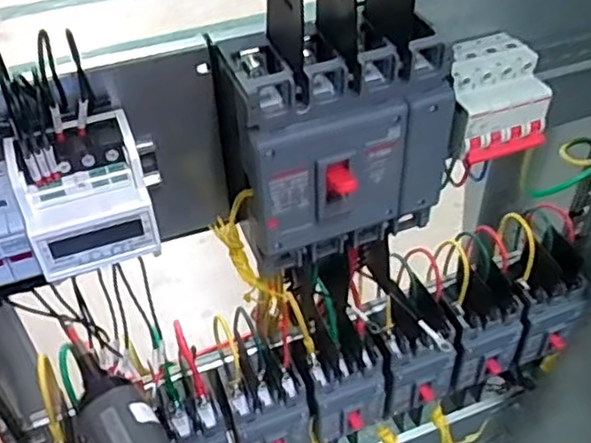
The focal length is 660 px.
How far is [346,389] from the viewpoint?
0.659 m

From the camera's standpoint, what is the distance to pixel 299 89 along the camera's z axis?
402 millimetres

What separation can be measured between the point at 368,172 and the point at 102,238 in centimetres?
18.1

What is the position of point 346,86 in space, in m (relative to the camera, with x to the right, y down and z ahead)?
(0.032, -0.085, 0.413)

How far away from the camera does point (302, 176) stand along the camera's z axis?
16.85 inches

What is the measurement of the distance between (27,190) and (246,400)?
32.5 cm

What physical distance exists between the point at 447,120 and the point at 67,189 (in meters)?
0.253

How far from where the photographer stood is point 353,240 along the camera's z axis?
0.507m

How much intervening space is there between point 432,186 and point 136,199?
216mm

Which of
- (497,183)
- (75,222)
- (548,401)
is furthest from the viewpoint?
(548,401)

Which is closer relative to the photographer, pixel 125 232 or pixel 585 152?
pixel 125 232

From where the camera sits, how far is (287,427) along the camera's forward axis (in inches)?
25.47

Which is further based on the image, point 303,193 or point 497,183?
point 497,183

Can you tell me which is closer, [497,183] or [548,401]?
[497,183]

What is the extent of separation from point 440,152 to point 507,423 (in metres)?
0.736

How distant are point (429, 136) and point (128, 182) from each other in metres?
0.201

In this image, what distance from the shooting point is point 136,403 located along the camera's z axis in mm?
337

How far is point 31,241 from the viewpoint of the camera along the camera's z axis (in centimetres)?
39.4

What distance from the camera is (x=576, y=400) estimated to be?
2.926 feet

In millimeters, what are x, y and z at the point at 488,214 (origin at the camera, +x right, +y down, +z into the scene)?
(259, -9, 880)

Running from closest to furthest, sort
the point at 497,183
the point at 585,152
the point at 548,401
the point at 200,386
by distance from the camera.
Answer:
the point at 200,386
the point at 585,152
the point at 497,183
the point at 548,401

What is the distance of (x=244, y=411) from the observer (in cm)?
62.9

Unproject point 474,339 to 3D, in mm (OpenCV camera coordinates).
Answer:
(188, 124, 689)
